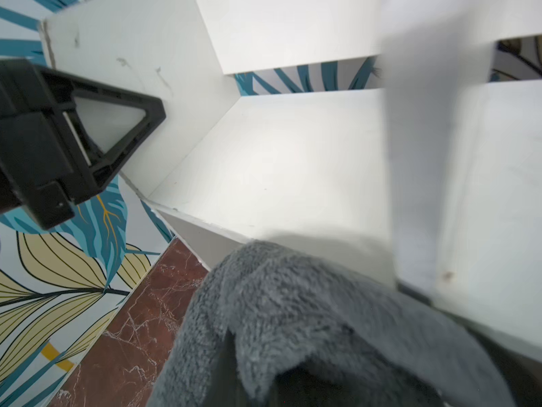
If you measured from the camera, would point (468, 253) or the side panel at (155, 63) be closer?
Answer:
point (468, 253)
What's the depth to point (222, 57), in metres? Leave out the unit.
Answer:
0.208
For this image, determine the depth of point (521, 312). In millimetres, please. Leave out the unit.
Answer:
78
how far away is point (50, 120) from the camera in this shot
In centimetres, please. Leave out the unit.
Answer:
10.0
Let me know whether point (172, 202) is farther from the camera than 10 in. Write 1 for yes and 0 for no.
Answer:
0
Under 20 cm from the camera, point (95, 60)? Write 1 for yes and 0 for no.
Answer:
1
